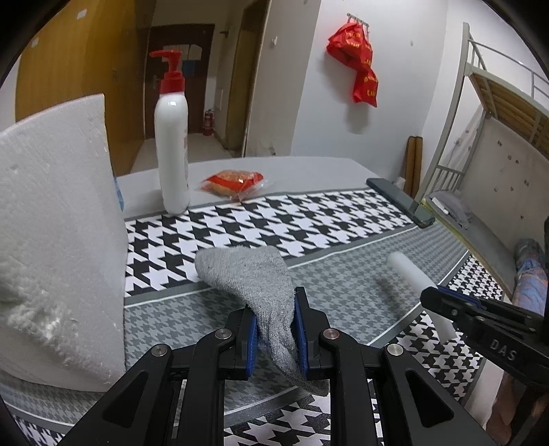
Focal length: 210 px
Comparing the stick seen at (409, 270) with the houndstooth cloth seen at (309, 219), the nearer to the camera is the stick.
Comparing the grey knitted sock seen at (246, 270) with the spot at pixel (439, 145), the nearer to the camera is the grey knitted sock seen at (246, 270).
Comparing the red snack packet seen at (233, 180) with the white pump bottle seen at (172, 143), the nearer to the camera is the white pump bottle.
Comparing the spot at pixel (176, 213) with the spot at pixel (258, 320), the nearer to the camera is the spot at pixel (258, 320).
Comparing the spot at pixel (342, 90) with the spot at pixel (199, 151), the nearer to the camera is the spot at pixel (342, 90).
